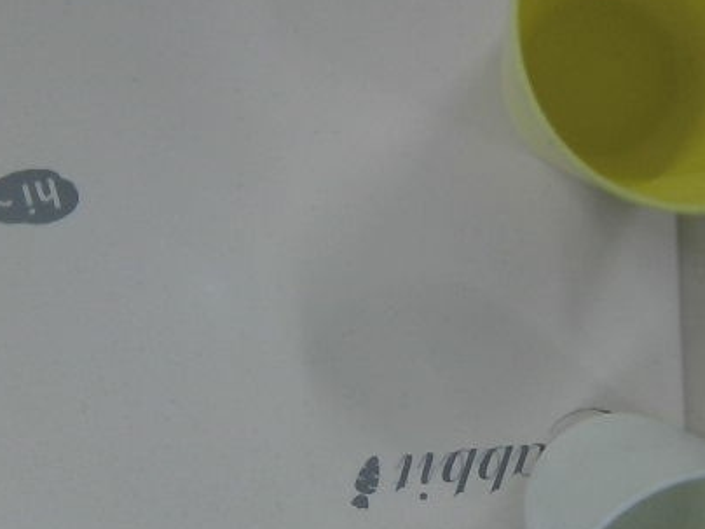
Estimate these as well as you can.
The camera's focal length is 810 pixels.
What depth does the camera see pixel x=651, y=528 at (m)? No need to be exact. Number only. 0.24
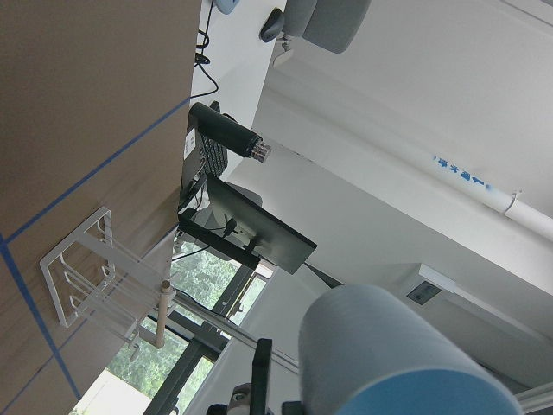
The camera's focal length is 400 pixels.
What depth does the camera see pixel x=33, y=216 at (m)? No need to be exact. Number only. 0.51
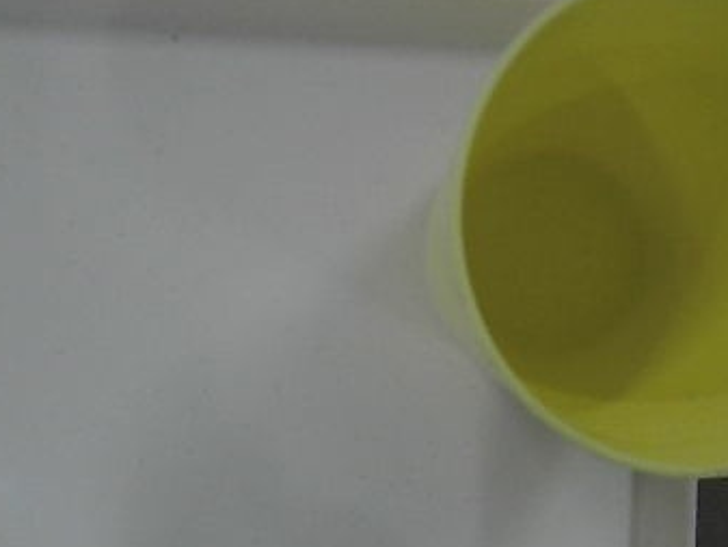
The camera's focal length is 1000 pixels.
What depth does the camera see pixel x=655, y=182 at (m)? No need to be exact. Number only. 0.22
